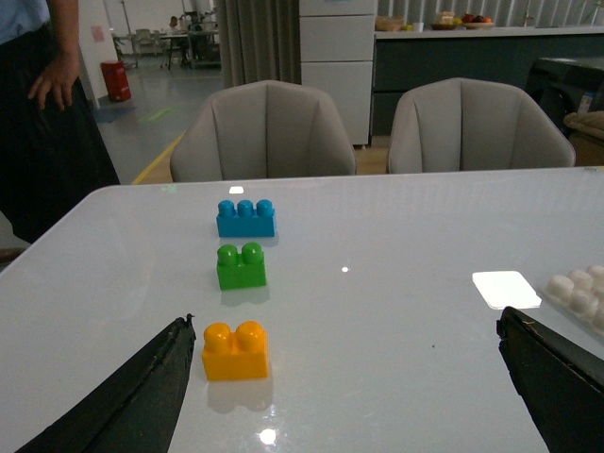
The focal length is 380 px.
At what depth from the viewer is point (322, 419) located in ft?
1.141

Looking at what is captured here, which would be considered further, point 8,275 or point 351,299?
point 8,275

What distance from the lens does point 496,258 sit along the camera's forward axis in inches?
22.08

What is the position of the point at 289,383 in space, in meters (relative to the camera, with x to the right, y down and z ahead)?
(-0.013, 0.155, 0.383)

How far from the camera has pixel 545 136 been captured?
953 mm

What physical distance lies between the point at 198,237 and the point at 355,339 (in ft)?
1.111

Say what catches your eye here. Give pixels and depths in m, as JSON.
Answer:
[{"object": "yellow block", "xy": [235, 351], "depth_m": 0.367}]

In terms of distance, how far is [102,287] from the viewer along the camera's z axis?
539 millimetres

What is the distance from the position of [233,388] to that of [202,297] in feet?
0.523

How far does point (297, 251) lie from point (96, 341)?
0.978 ft

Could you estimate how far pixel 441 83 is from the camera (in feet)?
3.396

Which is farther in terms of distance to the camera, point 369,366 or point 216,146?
point 216,146

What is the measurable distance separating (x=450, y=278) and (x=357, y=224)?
0.201 metres

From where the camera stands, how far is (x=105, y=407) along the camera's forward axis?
6.8cm

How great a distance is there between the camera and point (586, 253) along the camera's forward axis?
1.832 ft

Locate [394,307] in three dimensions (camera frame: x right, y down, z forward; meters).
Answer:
(0.117, 0.096, 0.477)

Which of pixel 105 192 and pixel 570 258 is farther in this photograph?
pixel 105 192

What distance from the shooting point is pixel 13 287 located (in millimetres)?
550
